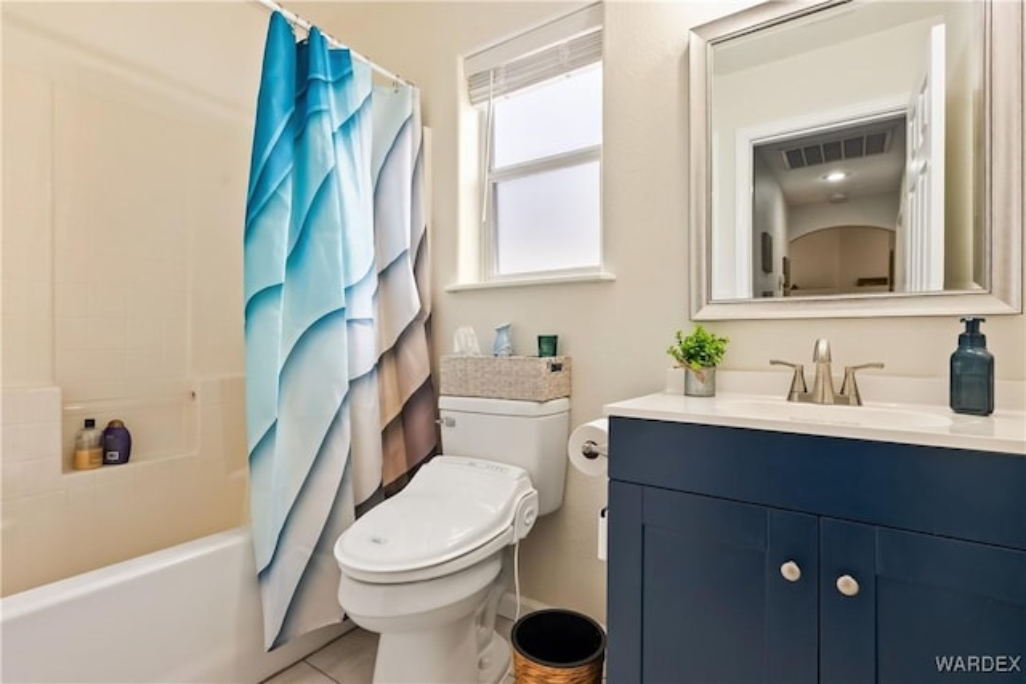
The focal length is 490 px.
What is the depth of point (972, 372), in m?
0.983
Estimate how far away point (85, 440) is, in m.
1.699
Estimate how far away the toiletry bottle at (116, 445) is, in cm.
174.4
